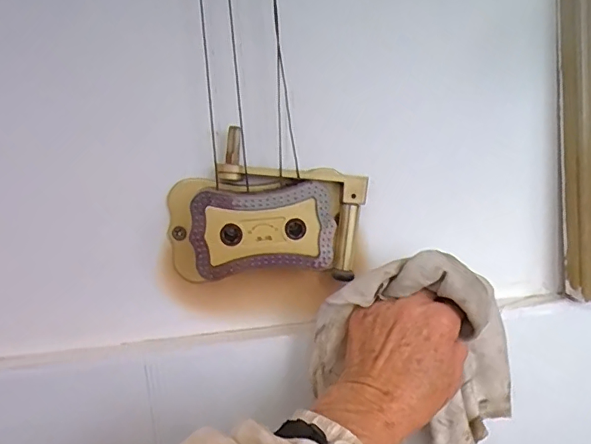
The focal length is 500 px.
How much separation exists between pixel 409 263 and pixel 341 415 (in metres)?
0.10

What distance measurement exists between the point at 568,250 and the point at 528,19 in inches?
7.14

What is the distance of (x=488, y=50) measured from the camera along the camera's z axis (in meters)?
0.40

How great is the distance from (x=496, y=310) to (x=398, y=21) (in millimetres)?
233

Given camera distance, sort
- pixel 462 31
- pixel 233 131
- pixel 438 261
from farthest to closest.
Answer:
pixel 462 31 → pixel 233 131 → pixel 438 261

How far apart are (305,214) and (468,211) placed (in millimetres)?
162

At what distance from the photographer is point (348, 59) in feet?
1.23

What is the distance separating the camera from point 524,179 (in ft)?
1.36

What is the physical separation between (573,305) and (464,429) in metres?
0.14

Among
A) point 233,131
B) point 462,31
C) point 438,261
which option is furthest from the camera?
point 462,31

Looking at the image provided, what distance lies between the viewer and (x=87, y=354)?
0.38 meters

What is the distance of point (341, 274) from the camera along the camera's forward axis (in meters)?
0.38

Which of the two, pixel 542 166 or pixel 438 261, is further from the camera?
pixel 542 166

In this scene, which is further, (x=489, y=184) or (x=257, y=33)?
(x=489, y=184)

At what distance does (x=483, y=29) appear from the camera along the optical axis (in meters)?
0.39

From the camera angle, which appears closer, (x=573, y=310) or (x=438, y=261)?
(x=438, y=261)

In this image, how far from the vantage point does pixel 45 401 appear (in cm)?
38.3

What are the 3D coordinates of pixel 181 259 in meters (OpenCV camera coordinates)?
(-0.085, 0.027, 0.374)

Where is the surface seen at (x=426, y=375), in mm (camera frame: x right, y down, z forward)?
(79, 92, 301)

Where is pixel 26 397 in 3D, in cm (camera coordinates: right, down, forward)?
(-20.4, 13.3, 38.2)

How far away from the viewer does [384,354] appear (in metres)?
0.31

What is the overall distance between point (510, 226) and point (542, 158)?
0.197ft

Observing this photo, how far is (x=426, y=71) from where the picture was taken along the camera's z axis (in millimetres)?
399
